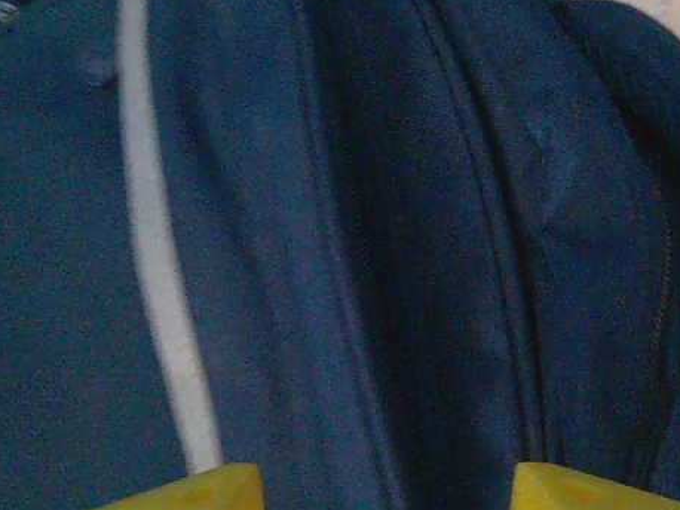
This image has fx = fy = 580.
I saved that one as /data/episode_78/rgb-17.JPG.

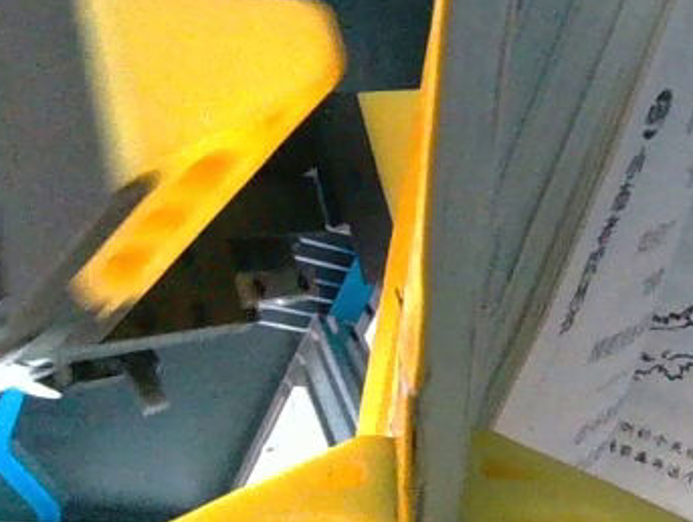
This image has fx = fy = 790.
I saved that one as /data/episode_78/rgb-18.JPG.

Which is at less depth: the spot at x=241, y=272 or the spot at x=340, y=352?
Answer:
spot at x=241, y=272
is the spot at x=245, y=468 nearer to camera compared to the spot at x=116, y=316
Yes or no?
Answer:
No
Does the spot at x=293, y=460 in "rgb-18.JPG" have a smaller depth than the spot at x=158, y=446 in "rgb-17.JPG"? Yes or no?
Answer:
No
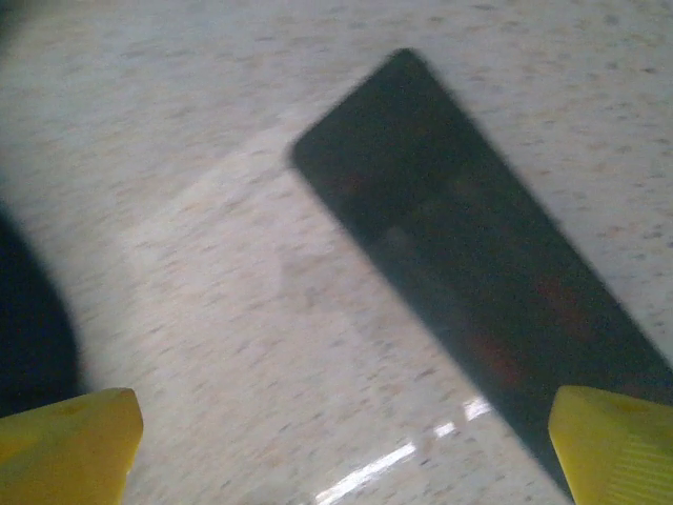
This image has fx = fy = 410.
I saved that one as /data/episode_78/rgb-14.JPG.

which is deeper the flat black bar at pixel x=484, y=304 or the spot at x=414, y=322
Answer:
spot at x=414, y=322
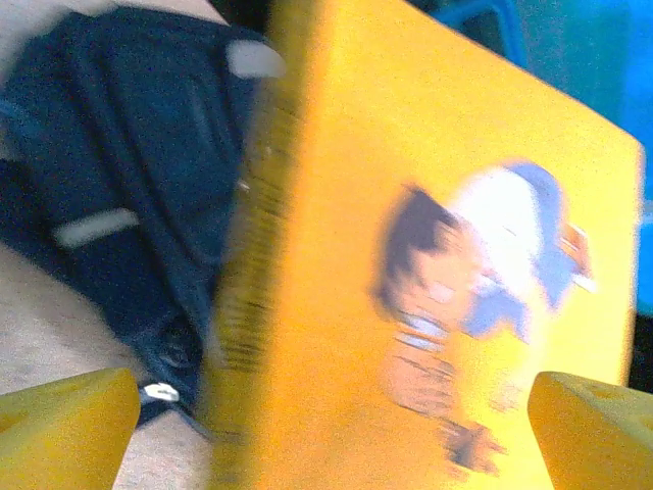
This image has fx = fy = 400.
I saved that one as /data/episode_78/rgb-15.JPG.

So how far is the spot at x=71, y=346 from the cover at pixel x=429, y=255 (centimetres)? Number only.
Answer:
26.4
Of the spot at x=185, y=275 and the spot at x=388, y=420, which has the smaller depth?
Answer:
spot at x=388, y=420
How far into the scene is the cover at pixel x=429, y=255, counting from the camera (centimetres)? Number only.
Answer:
10.6
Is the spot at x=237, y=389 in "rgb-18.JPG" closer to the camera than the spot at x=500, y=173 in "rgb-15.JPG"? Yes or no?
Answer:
No
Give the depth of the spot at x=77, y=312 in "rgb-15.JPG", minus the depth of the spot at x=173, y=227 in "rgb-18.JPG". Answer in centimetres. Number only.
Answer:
13.6
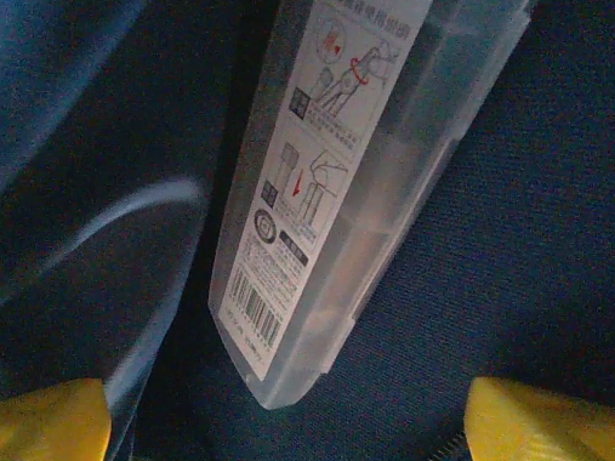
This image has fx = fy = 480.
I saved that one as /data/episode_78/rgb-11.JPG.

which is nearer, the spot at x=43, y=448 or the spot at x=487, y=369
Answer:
spot at x=43, y=448
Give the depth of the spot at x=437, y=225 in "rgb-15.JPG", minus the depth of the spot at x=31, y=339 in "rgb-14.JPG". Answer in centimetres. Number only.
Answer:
-10.0
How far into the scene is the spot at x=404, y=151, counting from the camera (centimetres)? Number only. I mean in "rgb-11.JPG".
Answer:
8.6
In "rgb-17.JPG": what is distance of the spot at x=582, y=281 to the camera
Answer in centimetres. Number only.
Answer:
13.3
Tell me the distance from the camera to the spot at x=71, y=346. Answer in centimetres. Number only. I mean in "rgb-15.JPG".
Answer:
26.5
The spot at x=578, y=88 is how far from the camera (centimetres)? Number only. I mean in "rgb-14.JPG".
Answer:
17.7
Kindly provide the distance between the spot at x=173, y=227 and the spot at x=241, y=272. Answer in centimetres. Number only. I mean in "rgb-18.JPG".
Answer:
7.8
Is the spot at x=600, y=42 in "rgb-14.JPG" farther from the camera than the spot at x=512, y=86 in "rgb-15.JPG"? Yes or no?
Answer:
Yes
